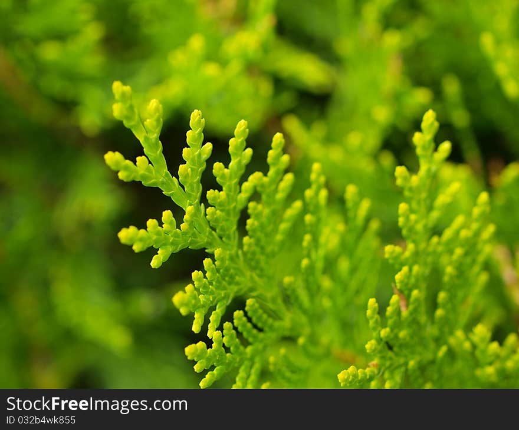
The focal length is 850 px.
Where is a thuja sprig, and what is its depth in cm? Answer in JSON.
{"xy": [249, 261], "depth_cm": 14.2}
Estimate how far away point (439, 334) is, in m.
0.146
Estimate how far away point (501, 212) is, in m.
0.171
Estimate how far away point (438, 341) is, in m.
0.147
